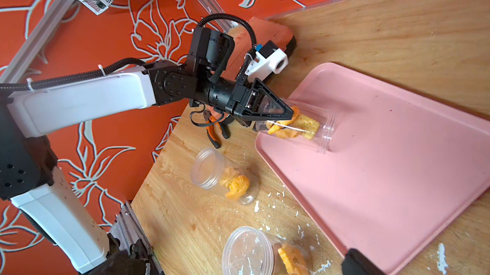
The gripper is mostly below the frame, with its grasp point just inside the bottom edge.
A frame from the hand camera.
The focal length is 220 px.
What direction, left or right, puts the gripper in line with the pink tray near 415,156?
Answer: right
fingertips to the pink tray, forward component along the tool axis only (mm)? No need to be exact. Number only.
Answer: 183
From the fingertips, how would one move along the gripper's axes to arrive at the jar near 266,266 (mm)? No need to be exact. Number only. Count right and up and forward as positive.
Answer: (+30, -130, +89)
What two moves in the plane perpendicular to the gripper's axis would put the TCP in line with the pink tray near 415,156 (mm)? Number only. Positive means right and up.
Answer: (+229, -62)
